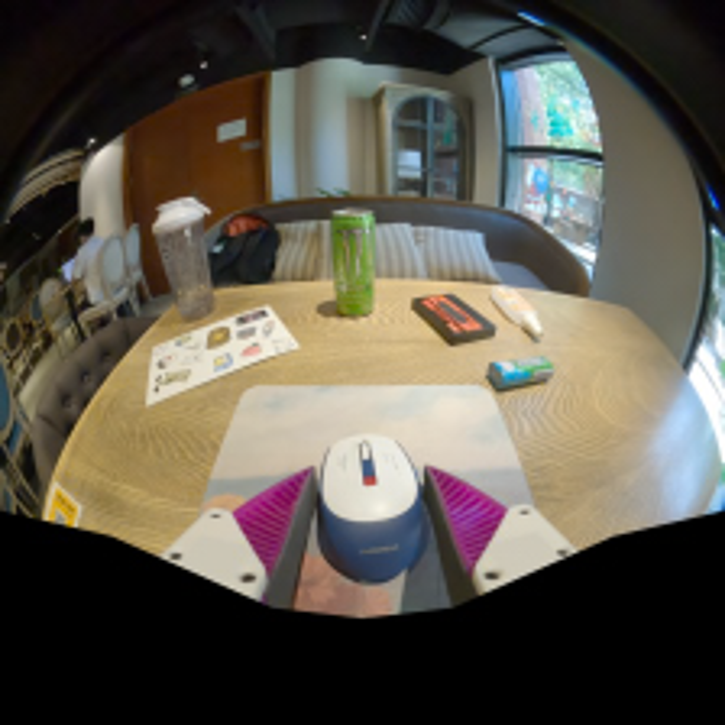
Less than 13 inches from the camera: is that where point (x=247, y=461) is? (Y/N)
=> Y
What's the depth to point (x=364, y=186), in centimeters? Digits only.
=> 244.2
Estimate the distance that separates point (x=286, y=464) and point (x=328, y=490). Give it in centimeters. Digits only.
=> 7.4
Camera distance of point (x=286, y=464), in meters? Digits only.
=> 0.220
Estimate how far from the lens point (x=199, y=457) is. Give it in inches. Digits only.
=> 8.7
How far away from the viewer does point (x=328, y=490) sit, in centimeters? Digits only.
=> 16.0
